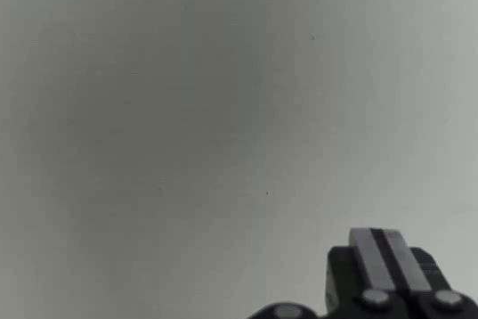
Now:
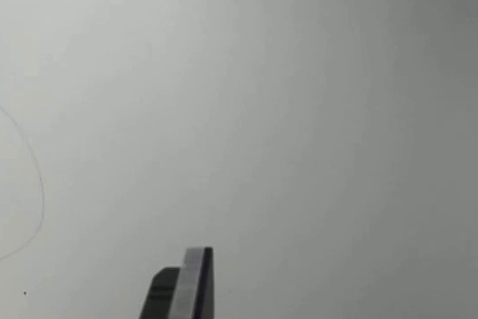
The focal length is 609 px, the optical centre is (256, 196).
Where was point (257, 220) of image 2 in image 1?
[96, 55]
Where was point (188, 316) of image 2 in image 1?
on the gripper
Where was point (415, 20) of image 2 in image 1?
out of view
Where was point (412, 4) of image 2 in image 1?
out of view
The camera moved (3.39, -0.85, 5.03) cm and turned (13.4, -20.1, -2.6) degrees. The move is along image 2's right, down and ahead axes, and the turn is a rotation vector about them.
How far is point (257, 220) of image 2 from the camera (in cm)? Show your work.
Same point in image 1: (96, 55)
Lens distortion: small
Corrected for the turn = (96, 55) rotated by (-13.4, 20.1, 2.6) degrees = (319, 201)
Parallax in x = 319 − 257 = 62 px
Pixels from centre = 319 − 256 = 63 px
Depth = (focal length × move right − pixels from centre × move ahead) ÷ parallax = (609 × 3.39 − 63 × 5.03) ÷ 62 = (2064.51 − 316.89) ÷ 62 = 1747.62 ÷ 62 = 28.2 cm
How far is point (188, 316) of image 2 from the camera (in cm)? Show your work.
Same point in image 1: it moves with the camera, so can't triangulate
Depth by eye ≈ 12.1 cm
